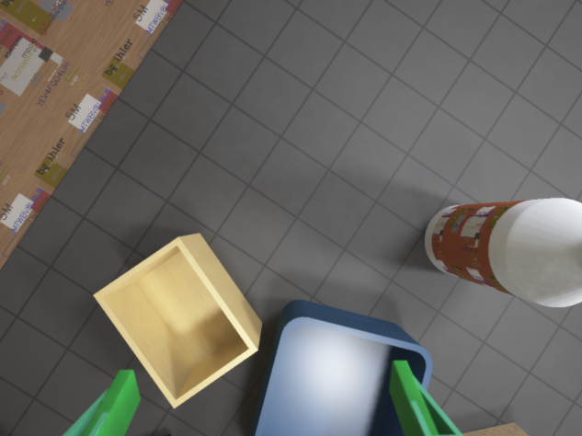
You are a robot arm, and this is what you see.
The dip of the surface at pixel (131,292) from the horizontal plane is 90°.
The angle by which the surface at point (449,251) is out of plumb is 0°.
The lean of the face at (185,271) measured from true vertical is 90°.
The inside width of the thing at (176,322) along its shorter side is 6 cm.
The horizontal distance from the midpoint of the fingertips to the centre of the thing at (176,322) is 7 cm.
